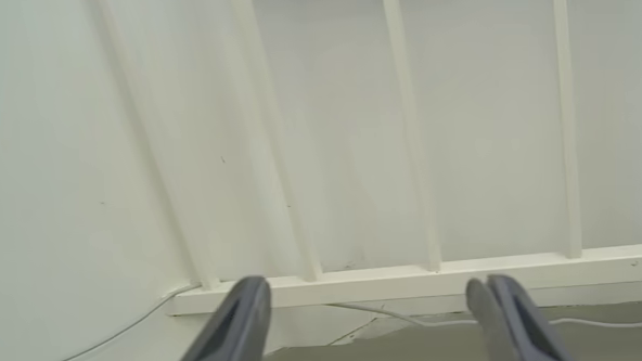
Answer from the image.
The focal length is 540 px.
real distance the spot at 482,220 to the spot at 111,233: 64.9 cm
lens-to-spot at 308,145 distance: 101.9 cm
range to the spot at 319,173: 103.1 cm
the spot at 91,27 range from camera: 83.5 cm
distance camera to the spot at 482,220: 97.1 cm
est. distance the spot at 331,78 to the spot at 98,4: 38.6 cm
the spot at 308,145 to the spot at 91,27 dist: 39.9 cm
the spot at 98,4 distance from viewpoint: 83.5 cm
